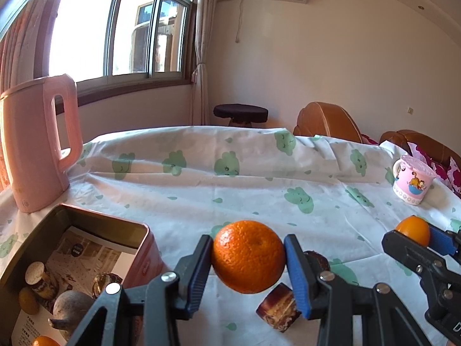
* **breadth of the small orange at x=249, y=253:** 42 millimetres
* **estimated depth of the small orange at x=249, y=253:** 99 millimetres
